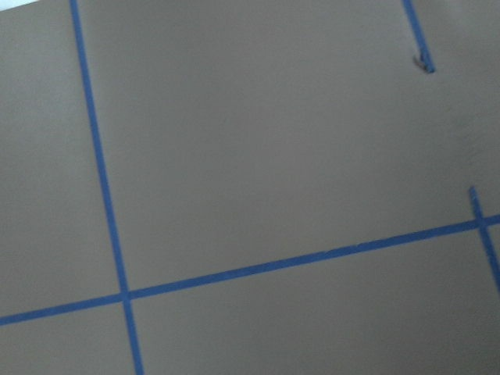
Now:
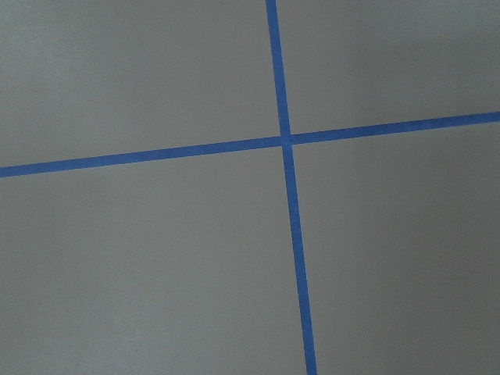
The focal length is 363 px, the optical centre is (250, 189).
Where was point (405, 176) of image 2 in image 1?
[227, 319]
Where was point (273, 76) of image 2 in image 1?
[111, 241]
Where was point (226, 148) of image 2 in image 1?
[77, 306]
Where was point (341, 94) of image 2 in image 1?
[167, 252]
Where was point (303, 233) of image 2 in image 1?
out of view
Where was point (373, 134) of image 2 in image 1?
[197, 285]
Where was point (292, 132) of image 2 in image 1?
[130, 289]
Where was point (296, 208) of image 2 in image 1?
[137, 356]
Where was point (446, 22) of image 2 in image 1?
[249, 182]
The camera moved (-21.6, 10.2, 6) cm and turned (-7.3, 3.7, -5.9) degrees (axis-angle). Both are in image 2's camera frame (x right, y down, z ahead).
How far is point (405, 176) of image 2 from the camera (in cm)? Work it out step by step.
Same point in image 1: (227, 319)
Lens distortion: small
Corrected for the turn = (227, 319) rotated by (7.3, -3.7, 5.9) degrees = (194, 266)
Parallax in x = 194 − 405 = -211 px
Pixels from centre = 194 − 250 = -56 px
Depth = (focal length × move right − pixels from centre × move ahead) / parallax = (363 × (-21.6) − (-56) × 6) / (-211) = (-7840.8 − (-336)) / (-211) = -7504.8 / (-211) = 35.6 cm
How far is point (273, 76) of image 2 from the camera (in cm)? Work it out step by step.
Same point in image 1: (111, 241)
Lens distortion: small
Corrected for the turn = (111, 241) rotated by (7.3, -3.7, 5.9) degrees = (82, 179)
Parallax in x = 82 − 273 = -191 px
Pixels from centre = 82 − 250 = -168 px
Depth = (focal length × move right − pixels from centre × move ahead) / parallax = (363 × (-21.6) − (-168) × 6) / (-191) = (-7840.8 − (-1008)) / (-191) = -6832.8 / (-191) = 35.8 cm
